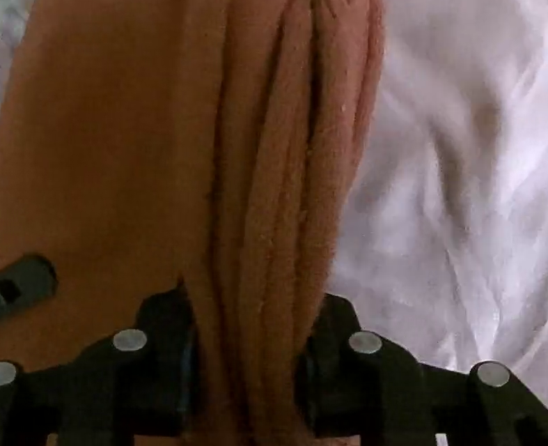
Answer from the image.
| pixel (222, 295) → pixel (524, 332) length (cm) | 9 |
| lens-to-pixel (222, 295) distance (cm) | 9 |
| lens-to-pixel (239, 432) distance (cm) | 9 |
